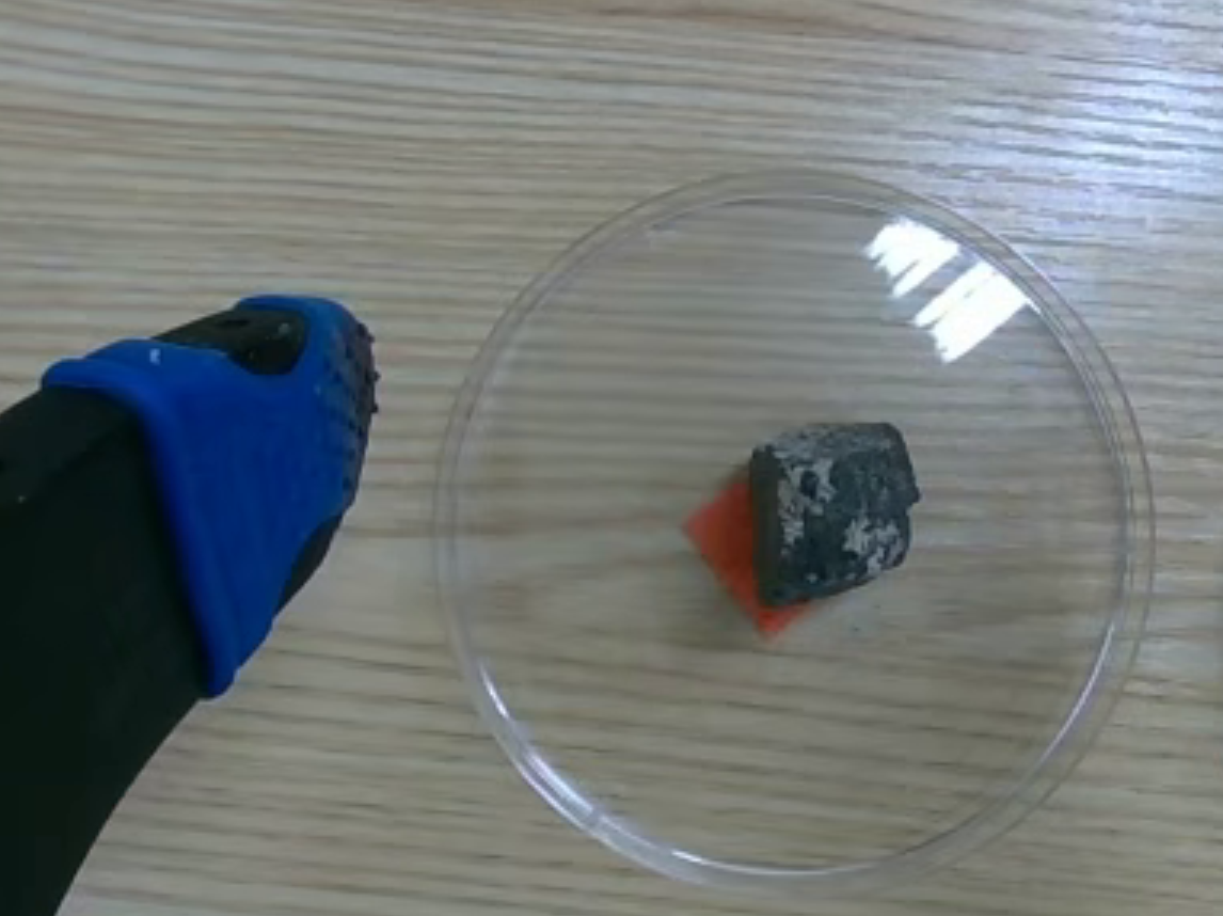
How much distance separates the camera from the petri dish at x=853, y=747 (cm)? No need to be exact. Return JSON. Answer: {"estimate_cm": 17}
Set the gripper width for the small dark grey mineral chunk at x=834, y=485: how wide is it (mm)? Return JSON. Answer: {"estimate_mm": 19}
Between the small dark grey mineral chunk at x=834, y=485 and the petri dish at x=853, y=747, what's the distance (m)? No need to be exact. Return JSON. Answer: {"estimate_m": 0.04}
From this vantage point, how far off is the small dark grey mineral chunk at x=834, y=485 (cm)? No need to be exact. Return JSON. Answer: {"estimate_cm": 16}
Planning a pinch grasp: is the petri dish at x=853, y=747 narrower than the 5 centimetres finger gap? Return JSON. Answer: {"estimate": false}
